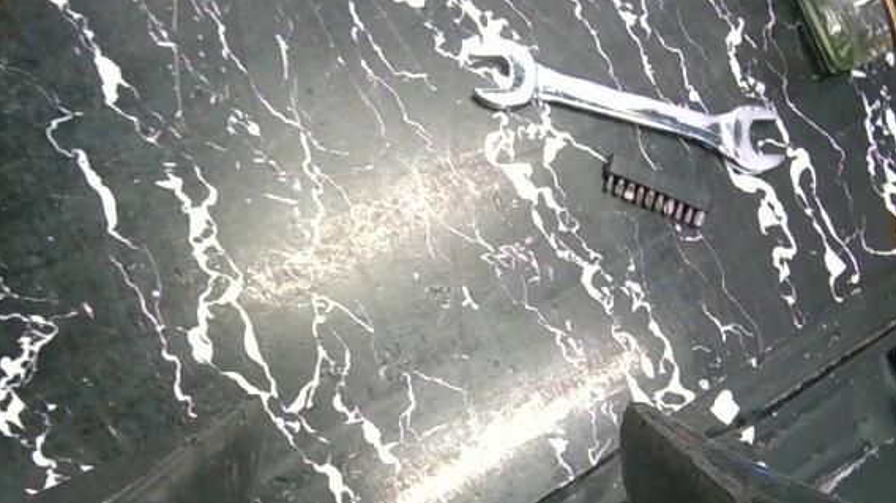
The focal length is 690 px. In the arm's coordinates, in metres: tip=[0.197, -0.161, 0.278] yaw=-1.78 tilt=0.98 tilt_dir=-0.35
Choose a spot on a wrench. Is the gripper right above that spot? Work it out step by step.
Wrench: pixel (538, 84)
Where the gripper would land: (348, 400)
Gap right in the image ≈ 0.117 m
Gap up in the image ≈ 0.204 m
Image right, in the arm's axes = (cos(yaw), sin(yaw)) = (cos(-1.78), sin(-1.78)) = (-0.208, -0.978)
Image up, in the arm's axes = (-sin(yaw), cos(yaw)) = (0.978, -0.208)
Move = gap right · image right + gap up · image up = 0.117 · (-0.208, -0.978) + 0.204 · (0.978, -0.208) = (0.175, -0.157) m
Target = tip + move = (0.197, -0.161) + (0.175, -0.157) = (0.372, -0.318) m
Distance to move = √(0.175² + (-0.157)²) = 0.235 m
Lined up (within 0.02 m)? 0.235 ≥ 0.02, so no
